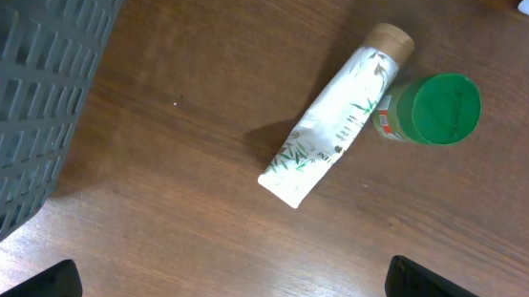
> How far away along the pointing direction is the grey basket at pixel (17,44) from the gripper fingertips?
12 cm.
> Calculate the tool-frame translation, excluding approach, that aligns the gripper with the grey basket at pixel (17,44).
13 cm left; 6 cm up.
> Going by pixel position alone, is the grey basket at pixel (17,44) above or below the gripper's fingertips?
Above.
